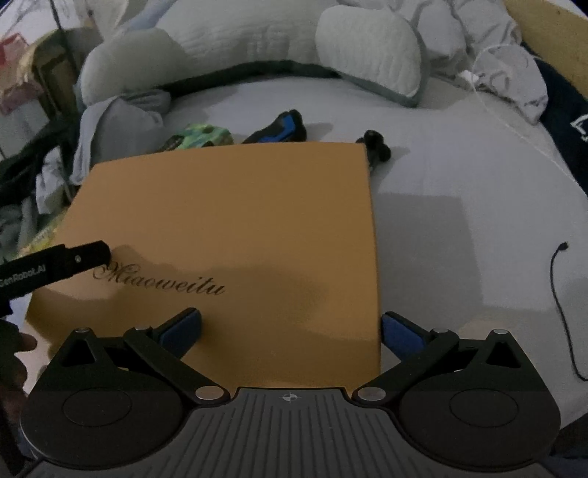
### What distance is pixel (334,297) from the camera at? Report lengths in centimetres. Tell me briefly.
Roughly 13.6 cm from the viewpoint.

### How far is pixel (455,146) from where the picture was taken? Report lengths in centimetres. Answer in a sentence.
I'd say 38.4 cm.

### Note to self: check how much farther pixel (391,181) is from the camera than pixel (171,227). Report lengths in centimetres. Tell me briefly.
Roughly 17.8 cm farther from the camera.

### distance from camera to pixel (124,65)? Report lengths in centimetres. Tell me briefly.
Roughly 38.5 cm.

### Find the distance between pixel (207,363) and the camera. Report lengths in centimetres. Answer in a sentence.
It's roughly 12.3 cm from the lens.

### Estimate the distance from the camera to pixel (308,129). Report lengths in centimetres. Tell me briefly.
Maybe 43.0 cm.

